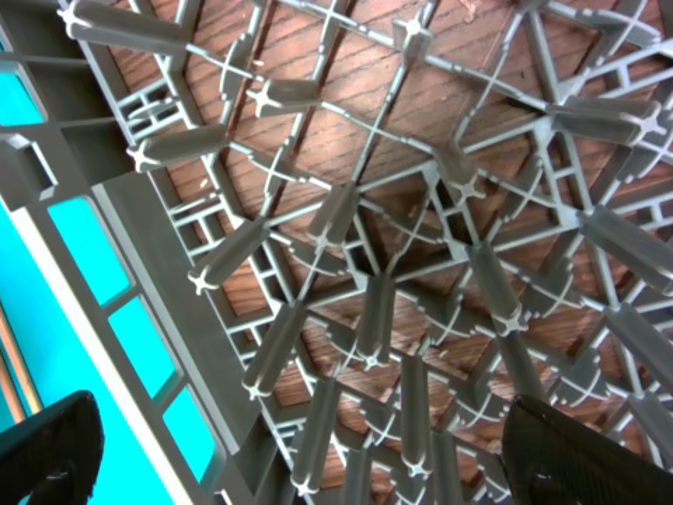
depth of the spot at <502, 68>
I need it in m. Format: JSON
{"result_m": 0.212}
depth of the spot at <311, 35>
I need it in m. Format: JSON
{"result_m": 0.219}
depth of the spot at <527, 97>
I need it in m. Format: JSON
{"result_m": 0.206}
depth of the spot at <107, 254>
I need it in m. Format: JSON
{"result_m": 0.282}
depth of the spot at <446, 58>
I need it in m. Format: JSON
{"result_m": 0.214}
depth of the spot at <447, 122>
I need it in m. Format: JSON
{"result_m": 0.223}
